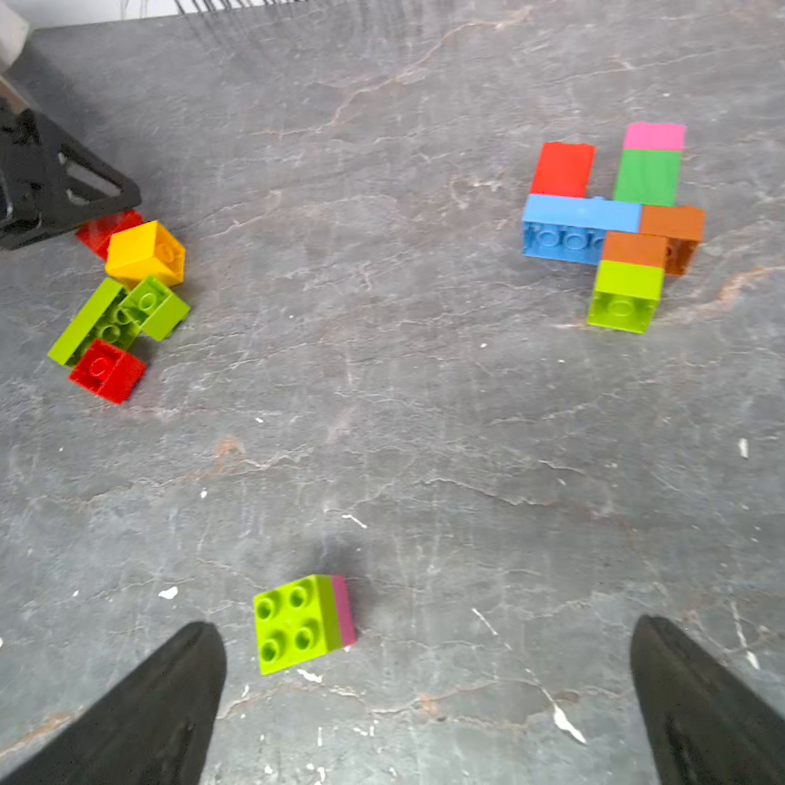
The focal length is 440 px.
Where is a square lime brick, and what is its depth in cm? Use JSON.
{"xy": [629, 284], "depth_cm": 23.0}
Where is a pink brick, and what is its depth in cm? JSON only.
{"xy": [646, 135], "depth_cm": 26.4}
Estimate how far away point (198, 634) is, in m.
0.088
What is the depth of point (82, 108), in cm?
46.2
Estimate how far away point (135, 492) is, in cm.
28.4
